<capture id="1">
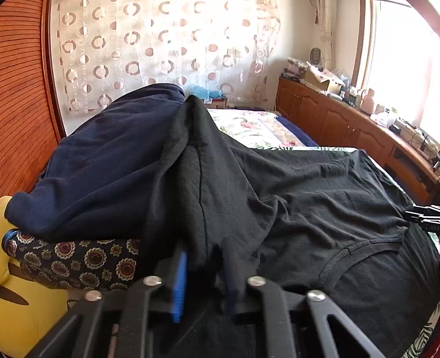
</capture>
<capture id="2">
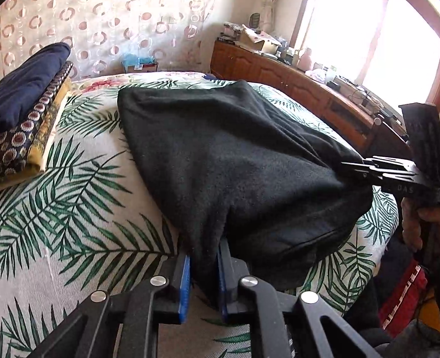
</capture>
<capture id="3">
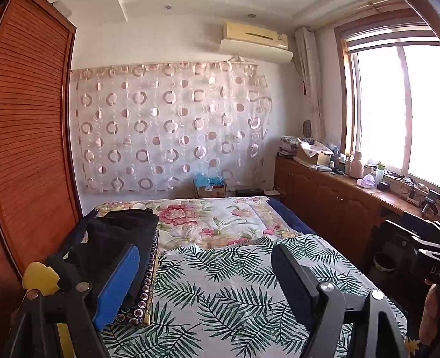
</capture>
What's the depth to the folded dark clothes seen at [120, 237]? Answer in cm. 32.2 cm
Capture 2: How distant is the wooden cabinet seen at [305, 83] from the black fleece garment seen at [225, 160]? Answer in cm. 146.4 cm
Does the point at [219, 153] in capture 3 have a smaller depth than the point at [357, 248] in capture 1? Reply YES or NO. NO
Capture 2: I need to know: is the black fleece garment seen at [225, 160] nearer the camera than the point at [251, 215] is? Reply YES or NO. NO
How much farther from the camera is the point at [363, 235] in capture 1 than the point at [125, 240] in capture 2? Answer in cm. 9.2 cm
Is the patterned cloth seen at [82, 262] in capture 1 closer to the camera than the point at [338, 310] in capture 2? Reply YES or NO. YES
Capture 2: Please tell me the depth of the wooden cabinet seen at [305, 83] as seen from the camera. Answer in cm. 127.0 cm
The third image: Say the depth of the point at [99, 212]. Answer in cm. 118.5 cm
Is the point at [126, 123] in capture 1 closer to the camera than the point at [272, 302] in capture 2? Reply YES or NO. NO
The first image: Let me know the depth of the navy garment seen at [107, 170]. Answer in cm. 15.0 cm
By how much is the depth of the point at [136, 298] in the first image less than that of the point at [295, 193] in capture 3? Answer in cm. 201.0 cm
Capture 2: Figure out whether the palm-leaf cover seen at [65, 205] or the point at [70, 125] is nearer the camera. the palm-leaf cover seen at [65, 205]
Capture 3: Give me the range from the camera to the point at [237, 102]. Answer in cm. 213.5 cm
